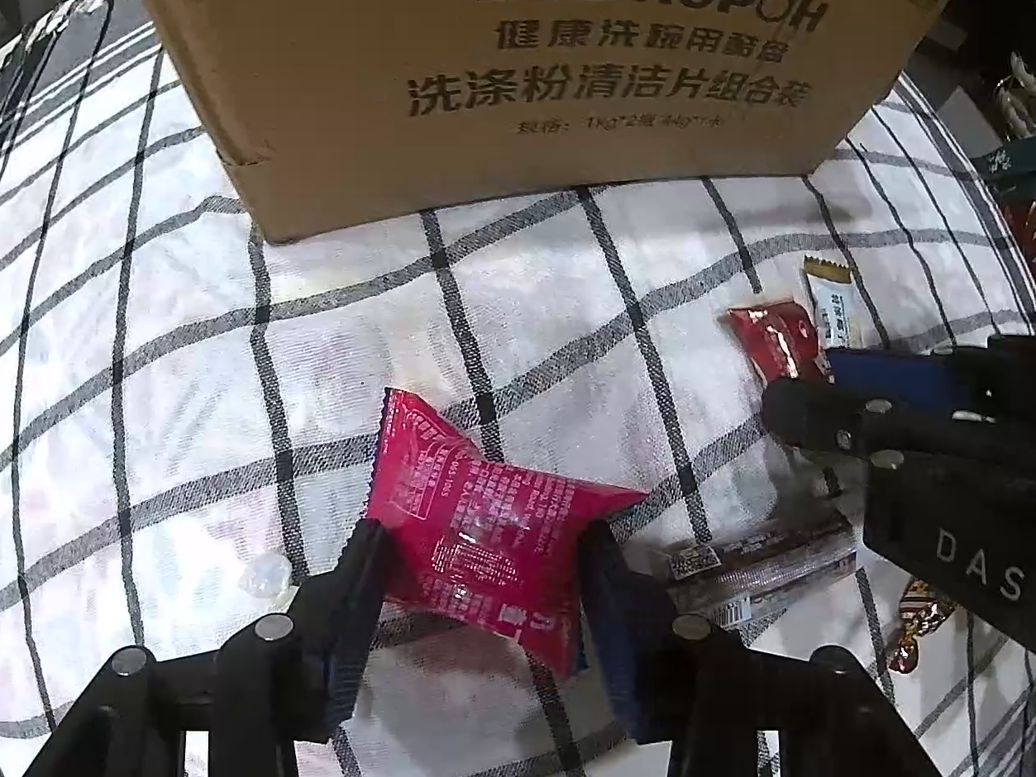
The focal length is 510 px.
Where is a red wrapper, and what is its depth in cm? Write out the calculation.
Position in the image: (484, 534)
Endpoints: (444, 614), (508, 465)
Span in pixels = √((508 - 444)² + (614 - 465)²) = 162 px
Real span ≈ 3.8 cm
Distance from the camera = focal length × real span / span in pixels = 510 × 3.8 / 162 = 12.0 cm
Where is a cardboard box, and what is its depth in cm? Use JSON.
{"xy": [388, 26], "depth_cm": 8.7}
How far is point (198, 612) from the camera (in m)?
0.127
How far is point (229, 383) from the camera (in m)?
0.146
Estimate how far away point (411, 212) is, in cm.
16.1
